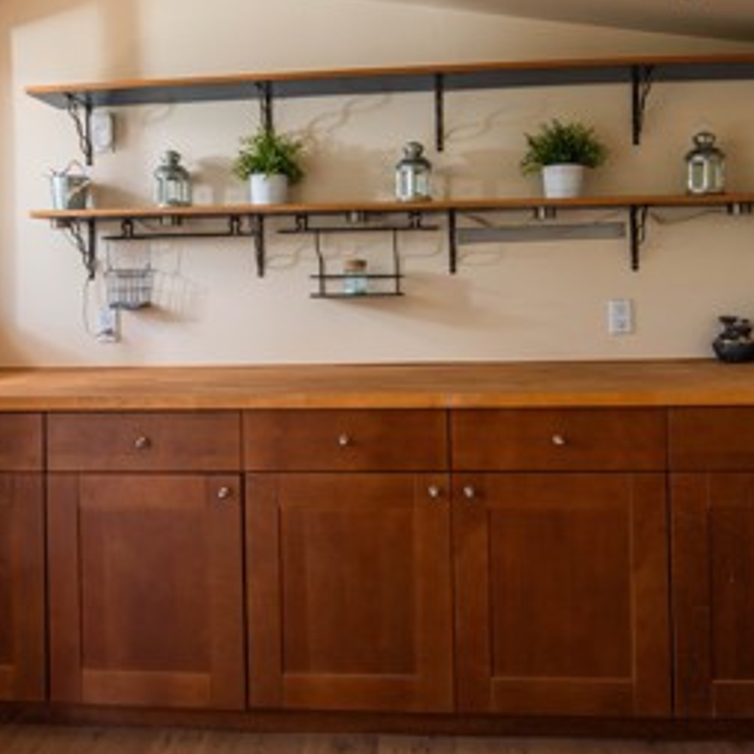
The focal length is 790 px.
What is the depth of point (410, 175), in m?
2.476
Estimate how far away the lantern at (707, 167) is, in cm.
246.8
